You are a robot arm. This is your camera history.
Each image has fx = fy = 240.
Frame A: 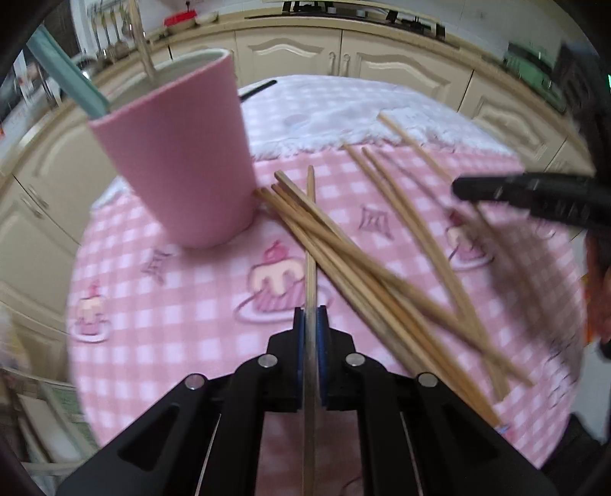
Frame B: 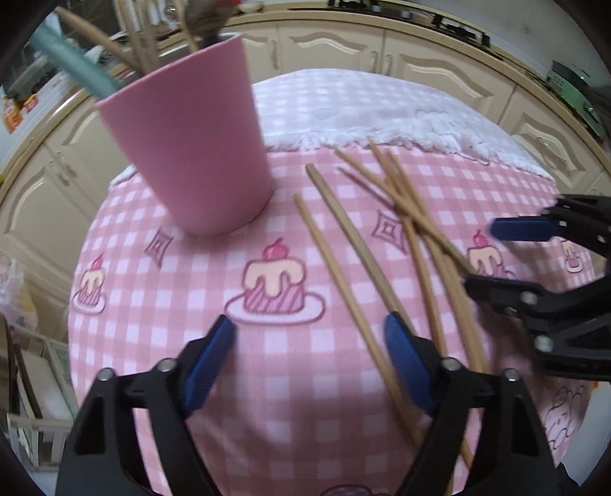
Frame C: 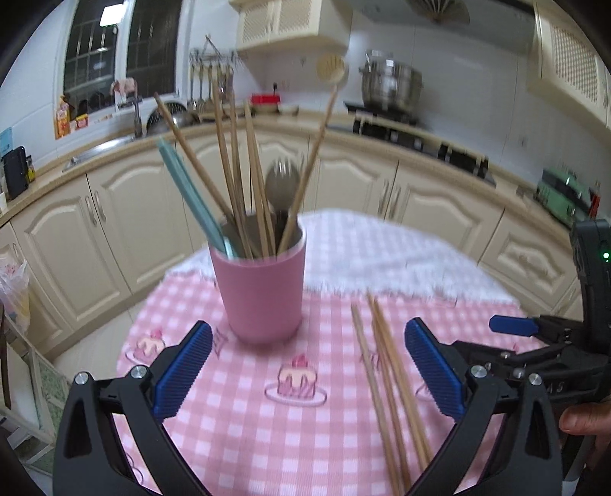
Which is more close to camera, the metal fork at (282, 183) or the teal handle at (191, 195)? The teal handle.
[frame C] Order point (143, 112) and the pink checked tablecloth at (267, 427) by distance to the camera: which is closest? The pink checked tablecloth at (267, 427).
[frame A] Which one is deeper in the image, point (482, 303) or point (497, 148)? Point (497, 148).
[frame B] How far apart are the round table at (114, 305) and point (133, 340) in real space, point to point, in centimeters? Approximately 3.4cm.
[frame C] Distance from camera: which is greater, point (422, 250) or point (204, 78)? Point (204, 78).
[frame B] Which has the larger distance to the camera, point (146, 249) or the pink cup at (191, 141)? Point (146, 249).
